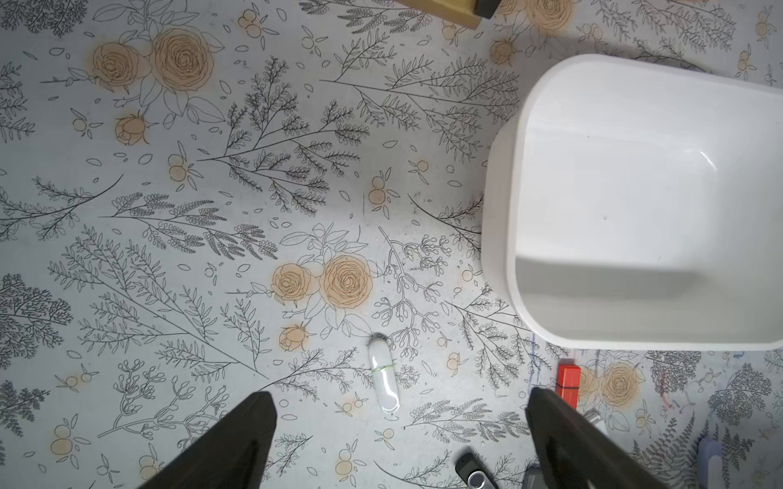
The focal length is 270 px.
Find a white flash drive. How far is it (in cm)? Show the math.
Pixel: (381, 365)
Endpoints: (376, 336), (390, 413)
Span in pixels = √((390 - 376)² + (413 - 336)²) = 78 px
Actual span ≈ 5.9 cm
Depth = focal length × actual span / span in pixels = 270 × 5.9 / 78 = 20.4 cm
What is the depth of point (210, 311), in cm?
19.8
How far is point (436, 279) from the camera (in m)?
0.222
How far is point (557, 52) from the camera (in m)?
0.225
